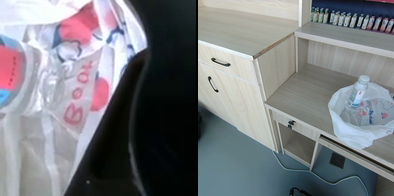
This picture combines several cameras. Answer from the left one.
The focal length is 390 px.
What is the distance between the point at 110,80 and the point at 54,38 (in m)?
0.07

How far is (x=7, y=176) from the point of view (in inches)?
13.42

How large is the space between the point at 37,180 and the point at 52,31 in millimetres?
124

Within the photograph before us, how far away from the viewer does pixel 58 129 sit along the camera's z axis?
12.56 inches

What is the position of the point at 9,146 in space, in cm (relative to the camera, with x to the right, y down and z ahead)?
(-6.9, 4.0, 34.2)

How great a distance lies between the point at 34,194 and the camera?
32.3 cm

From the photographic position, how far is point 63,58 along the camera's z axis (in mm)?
338

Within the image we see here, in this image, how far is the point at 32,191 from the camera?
32.5cm

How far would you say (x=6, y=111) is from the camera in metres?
0.32

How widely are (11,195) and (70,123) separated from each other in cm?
8.0

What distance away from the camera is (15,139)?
34.0 centimetres

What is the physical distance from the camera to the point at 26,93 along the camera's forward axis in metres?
0.31

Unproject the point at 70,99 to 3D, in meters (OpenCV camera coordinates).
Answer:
(-0.020, 0.001, 0.321)

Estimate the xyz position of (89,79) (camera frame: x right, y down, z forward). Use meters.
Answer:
(-0.005, -0.015, 0.318)

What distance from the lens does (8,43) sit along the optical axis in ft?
0.97
